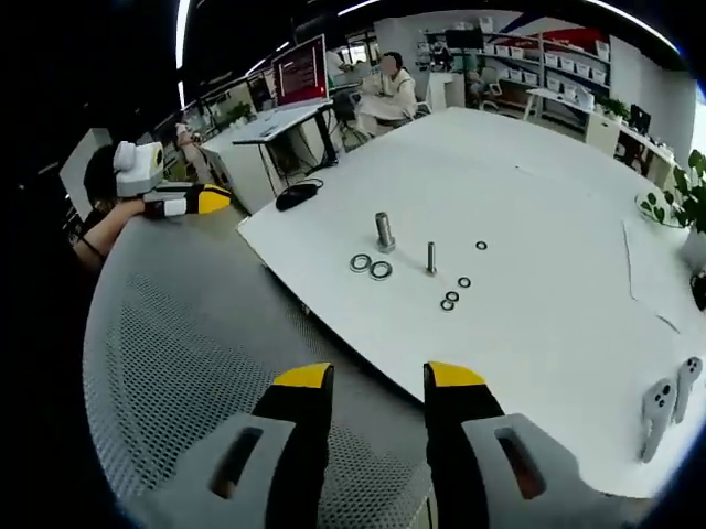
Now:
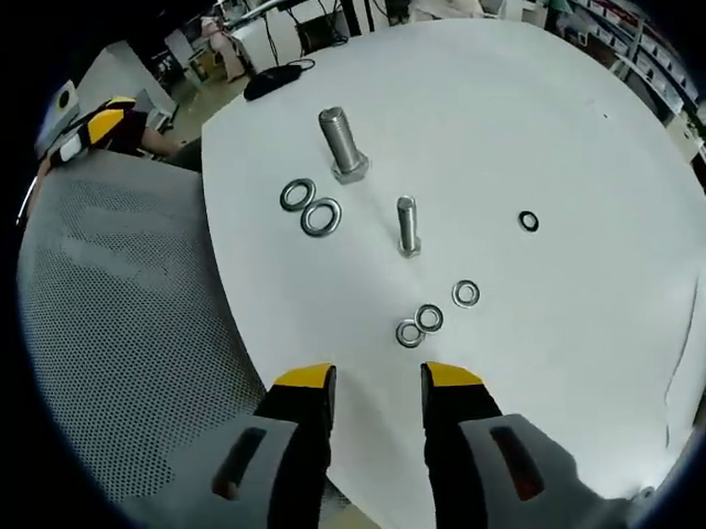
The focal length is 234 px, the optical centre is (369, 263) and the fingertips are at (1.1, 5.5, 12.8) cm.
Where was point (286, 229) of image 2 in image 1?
[360, 281]
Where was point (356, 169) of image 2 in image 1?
[391, 244]
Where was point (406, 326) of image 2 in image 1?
[443, 304]
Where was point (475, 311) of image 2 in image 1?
[472, 292]
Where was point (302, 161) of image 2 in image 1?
[354, 245]
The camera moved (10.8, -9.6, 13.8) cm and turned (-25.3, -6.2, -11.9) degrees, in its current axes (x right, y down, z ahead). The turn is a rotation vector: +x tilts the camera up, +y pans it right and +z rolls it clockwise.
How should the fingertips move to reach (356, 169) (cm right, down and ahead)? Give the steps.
Match in image 1: (391, 244)
Lens distortion: small
With the camera's turn undone = (391, 244) rotated by (25.3, 6.2, 11.9) degrees = (438, 137)
Disparity in x = 438 − 356 = 82 px
Pixels from centre = 438 − 369 = 69 px
Depth = (focal length × move right − pixels from centre × move ahead) / disparity = (234 × 10.8 − 69 × 13.8) / 82 = (2527.2 − 952.2) / 82 = 1575 / 82 = 19.2 cm
Right of the camera ≈ -1.1 cm
Down from the camera ≈ -8.3 cm
From the fingertips = (right, down, depth) − fingertips = (-1.1, -8.3, 19.2) − (1.1, 5.5, 12.8) = (-2.2, -13.8, 6.4) cm
Would closing now pinch that exact spot? no
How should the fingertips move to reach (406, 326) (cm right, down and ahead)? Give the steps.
Match in image 1: (443, 304)
Lens distortion: small
With the camera's turn undone = (443, 304) rotated by (25.3, 6.2, 11.9) degrees = (473, 217)
Disparity in y = 217 − 326 = -109 px
Pixels from centre = 217 − 263 = -46 px
Depth = (focal length × move down − pixels from centre × move ahead) / disparity = (234 × (-9.6) − (-46) × 13.8) / (-109) = (-2246.4 − (-634.8)) / (-109) = -1611.6 / (-109) = 14.8 cm
Right of the camera ≈ 2.4 cm
Down from the camera ≈ 4.2 cm
From the fingertips = (right, down, depth) − fingertips = (2.4, 4.2, 14.8) − (1.1, 5.5, 12.8) = (1.3, -1.3, 2.0) cm
Would closing now pinch that exact spot? no
